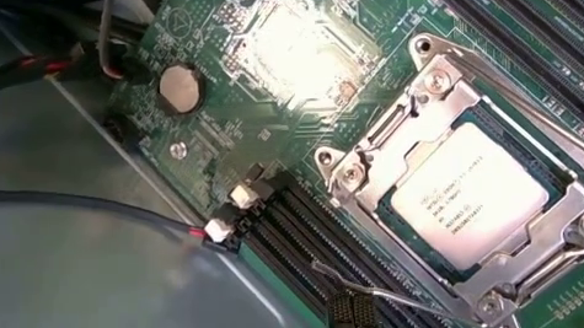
Q: Pushing the cpu rightward: does that bring it nearer the image centre?
A: No.
Q: Suppose the image is mirrored so that its left and right trade places. Is the cpu then on the left or right side?
A: Left.
